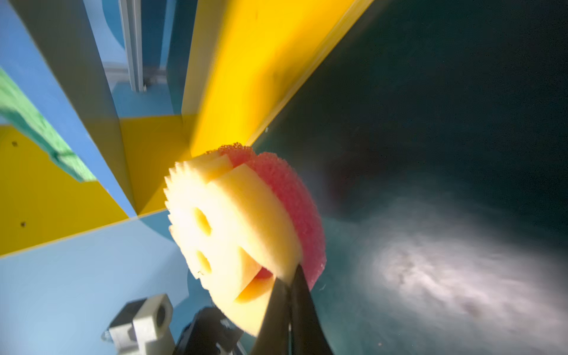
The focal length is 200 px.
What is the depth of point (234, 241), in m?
0.084
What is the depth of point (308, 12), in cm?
12.6
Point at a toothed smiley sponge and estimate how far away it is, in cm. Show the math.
Position in the image: (245, 228)
Edges: (193, 159), (290, 282)
Span in the image = √((290 - 193)² + (282 - 159)²) = 157 px
Actual span ≈ 6.7 cm
Depth = focal length × actual span / span in the image = 200 × 6.7 / 157 = 8.5 cm
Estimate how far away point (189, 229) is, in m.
0.109
